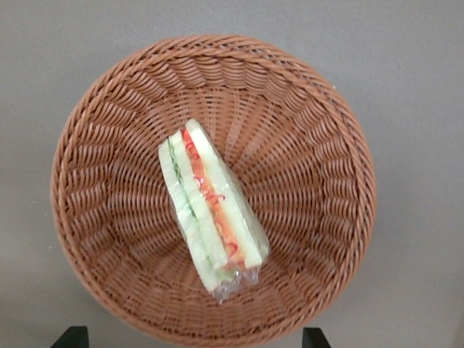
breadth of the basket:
28.6 cm
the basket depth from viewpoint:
31.8 cm
